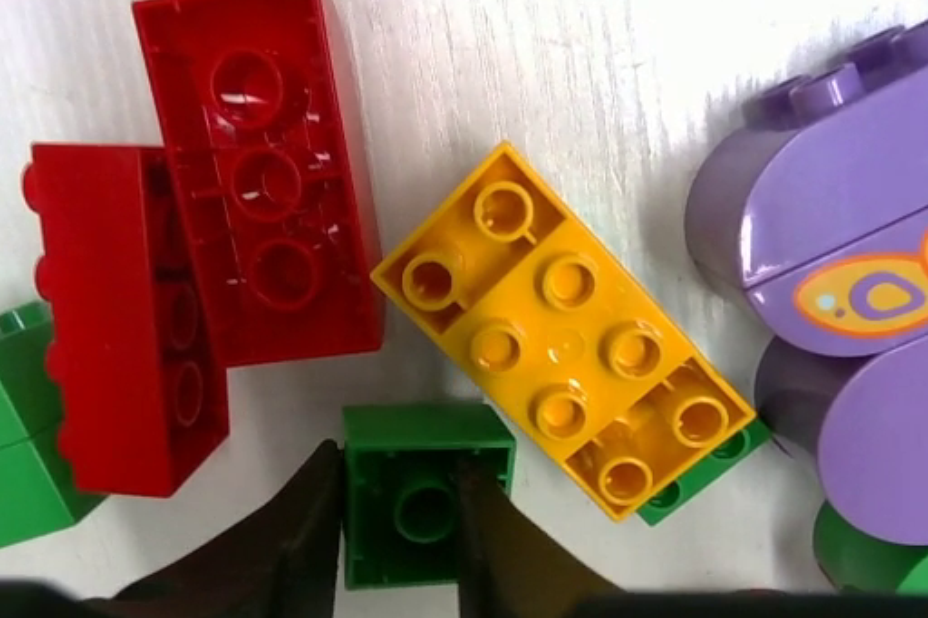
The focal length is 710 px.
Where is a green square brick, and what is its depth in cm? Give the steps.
Location: (405, 448)
Edge pixels: (428, 405), (430, 582)
Apparent size = sqrt((430 - 428)**2 + (582 - 405)**2) = 177 px
Physical size ~ 3.6 cm
Distance from the camera = focal length * physical size / apparent size = 710 * 3.6 / 177 = 14.4 cm
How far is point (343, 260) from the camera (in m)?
0.128
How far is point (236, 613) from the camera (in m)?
0.065
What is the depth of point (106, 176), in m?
0.116
